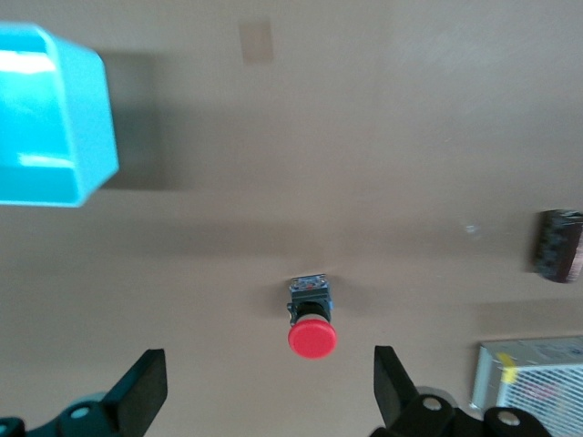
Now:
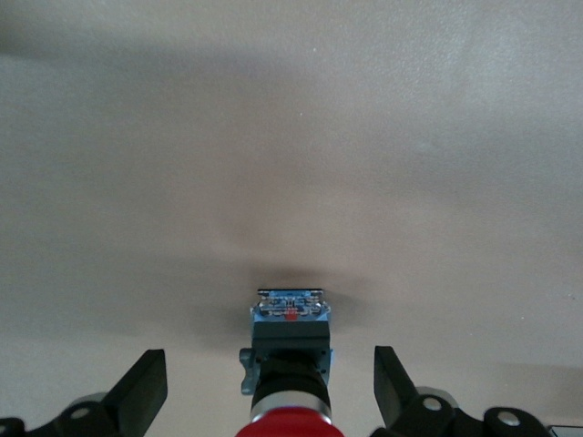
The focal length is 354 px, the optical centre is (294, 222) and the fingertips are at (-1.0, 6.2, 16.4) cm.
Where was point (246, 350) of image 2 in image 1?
[289, 304]
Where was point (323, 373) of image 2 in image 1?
[327, 312]
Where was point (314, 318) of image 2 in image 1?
[321, 287]
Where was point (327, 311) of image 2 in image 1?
[327, 283]
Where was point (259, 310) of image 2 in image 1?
[293, 287]
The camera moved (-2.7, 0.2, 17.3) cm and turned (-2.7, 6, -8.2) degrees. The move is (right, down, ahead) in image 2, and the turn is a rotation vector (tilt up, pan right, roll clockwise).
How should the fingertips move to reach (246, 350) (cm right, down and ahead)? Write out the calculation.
Match in image 1: (289, 304)
Lens distortion: small
Corrected for the turn = (289, 304) rotated by (2.7, -6, 8.2) degrees = (242, 283)
Parallax in y = 283 - 350 = -67 px
Pixels from centre = 283 - 222 = 61 px
Depth = (focal length * move down - pixels from centre * move ahead) / parallax = (354 * 0.2 - 61 * 17.3) / (-67) = (70.8 - 1055.3) / (-67) = -984.5 / (-67) = 14.7 cm
Right of the camera = (x - centre x) * depth / focal length = (246 - 294) * 14.7 / 354 = -2.0 cm
Down from the camera = (y - centre y) * depth / focal length = (350 - 222) * 14.7 / 354 = 5.3 cm
From the fingertips = (right, down, depth) - fingertips = (-2.0, 5.3, 14.7) - (-1.0, 6.2, 16.4) = (-1.0, -0.9, -1.7) cm
Is that point where the fingertips would close? yes
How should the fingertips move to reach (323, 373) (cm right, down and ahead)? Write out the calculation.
Match in image 1: (327, 312)
Lens distortion: small
Corrected for the turn = (327, 312) rotated by (2.7, -6, 8.2) degrees = (278, 295)
Parallax in y = 295 - 373 = -78 px
Pixels from centre = 295 - 222 = 73 px
Depth = (focal length * move down - pixels from centre * move ahead) / parallax = (354 * 0.2 - 73 * 17.3) / (-78) = (70.8 - 1262.9) / (-78) = -1192.1 / (-78) = 15.3 cm
Right of the camera = (x - centre x) * depth / focal length = (323 - 294) * 15.3 / 354 = 1.3 cm
Down from the camera = (y - centre y) * depth / focal length = (373 - 222) * 15.3 / 354 = 6.5 cm
From the fingertips = (right, down, depth) - fingertips = (1.3, 6.5, 15.3) - (-1.0, 6.2, 16.4) = (2.3, 0.3, -1.1) cm
Is that point where the fingertips would close? maybe
